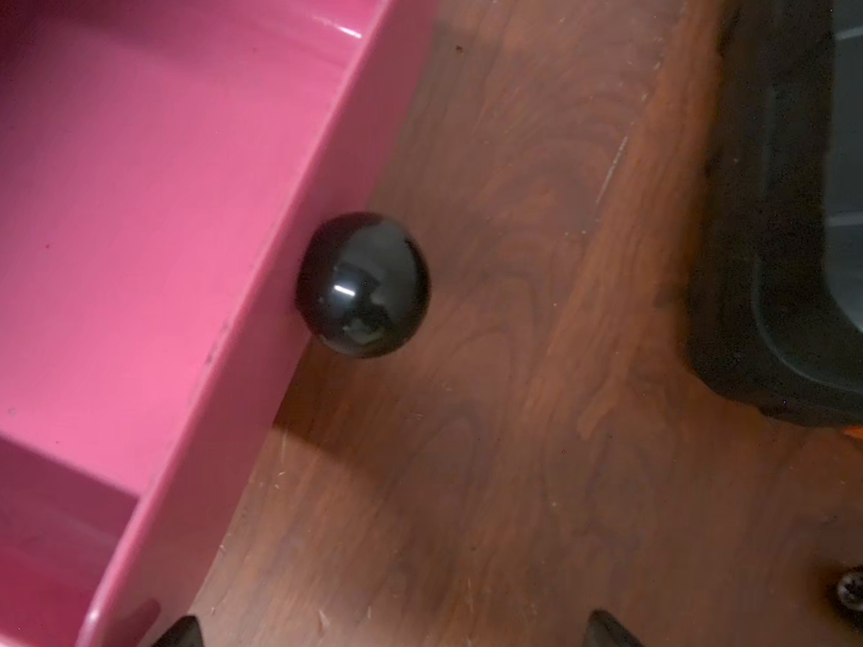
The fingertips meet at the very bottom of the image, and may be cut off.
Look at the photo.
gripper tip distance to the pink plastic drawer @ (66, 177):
16.1 cm
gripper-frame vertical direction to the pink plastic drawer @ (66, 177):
up
